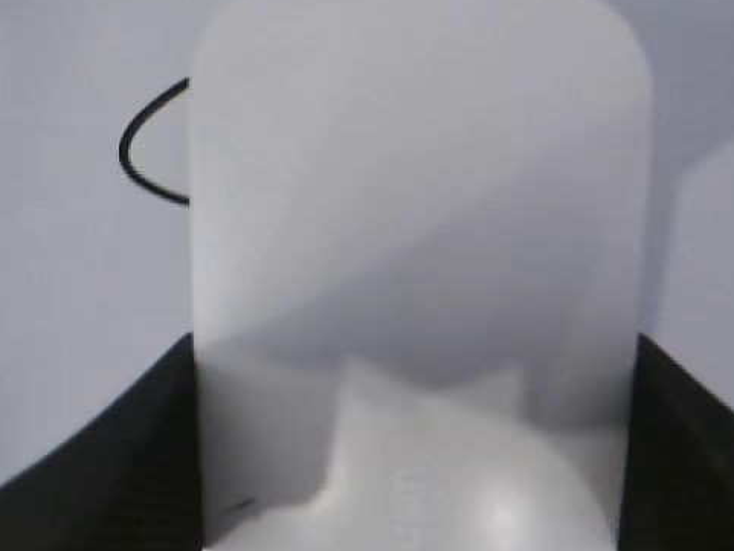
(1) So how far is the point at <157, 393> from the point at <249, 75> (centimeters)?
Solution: 4.2 cm.
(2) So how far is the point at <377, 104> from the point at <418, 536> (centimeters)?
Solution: 6.2 cm.
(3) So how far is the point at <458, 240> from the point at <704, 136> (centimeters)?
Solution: 9.2 cm.
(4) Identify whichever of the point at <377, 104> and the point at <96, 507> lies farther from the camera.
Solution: The point at <377, 104>.
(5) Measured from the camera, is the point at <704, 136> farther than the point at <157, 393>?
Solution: Yes.
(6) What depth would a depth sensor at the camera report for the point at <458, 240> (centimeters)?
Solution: 10.0 cm.
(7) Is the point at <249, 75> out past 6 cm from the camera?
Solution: Yes.
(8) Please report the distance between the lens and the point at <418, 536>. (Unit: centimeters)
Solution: 11.1 cm.
